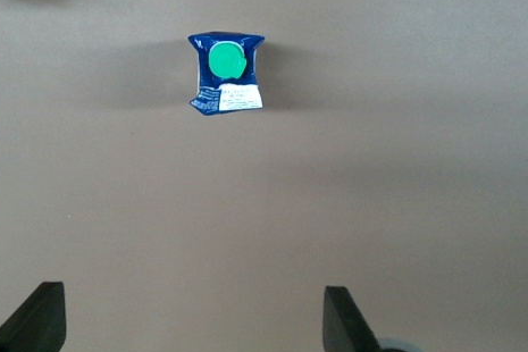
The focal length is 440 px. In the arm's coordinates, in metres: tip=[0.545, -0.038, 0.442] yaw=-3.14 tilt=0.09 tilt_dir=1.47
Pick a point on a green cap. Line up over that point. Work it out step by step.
Green cap: at (227, 63)
Spot straight below the gripper: (218, 133)
Error right in the picture ≈ 0.014 m
Error up in the picture ≈ 0.094 m
Picture right, in the arm's axes = (cos(yaw), sin(yaw)) = (cos(-3.14), sin(-3.14)) = (-1.000, -0.002)
Picture up, in the arm's axes = (-sin(yaw), cos(yaw)) = (0.002, -1.000)
Move = error right × picture right + error up × picture up = 0.014 × (-1.000, -0.002) + 0.094 × (0.002, -1.000) = (-0.014, -0.094) m
Target = tip + move = (0.545, -0.038) + (-0.014, -0.094) = (0.531, -0.132) m
Distance to move = √((-0.014)² + (-0.094)²) = 0.095 m
Lined up before moving (within 0.02 m)? 0.095 ≥ 0.02, so no
